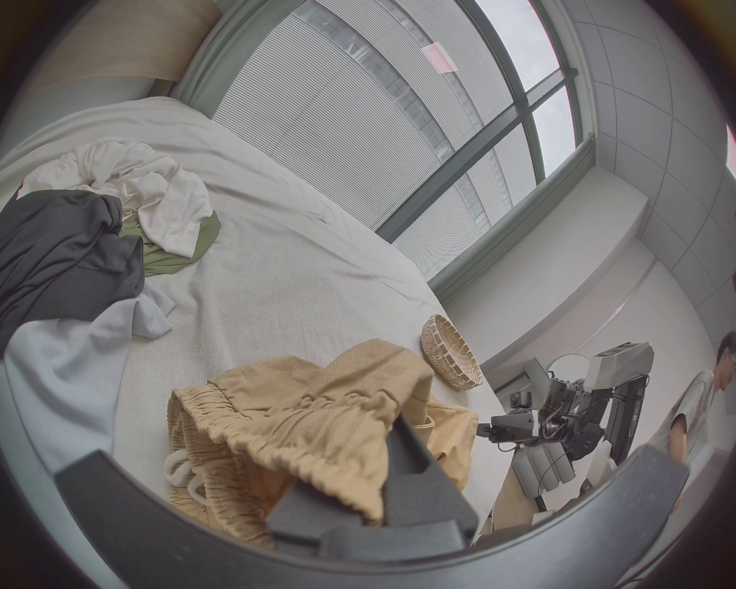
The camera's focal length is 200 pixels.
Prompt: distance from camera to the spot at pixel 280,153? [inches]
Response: 35.2 in.

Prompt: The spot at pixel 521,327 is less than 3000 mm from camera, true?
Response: Yep.

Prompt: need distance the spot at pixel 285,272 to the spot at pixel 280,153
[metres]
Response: 0.959 m.

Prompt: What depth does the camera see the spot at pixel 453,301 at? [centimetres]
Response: 199.7 cm.

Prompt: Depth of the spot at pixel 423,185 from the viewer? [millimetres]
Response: 1312 mm.

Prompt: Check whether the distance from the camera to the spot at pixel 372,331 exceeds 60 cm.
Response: Nope.

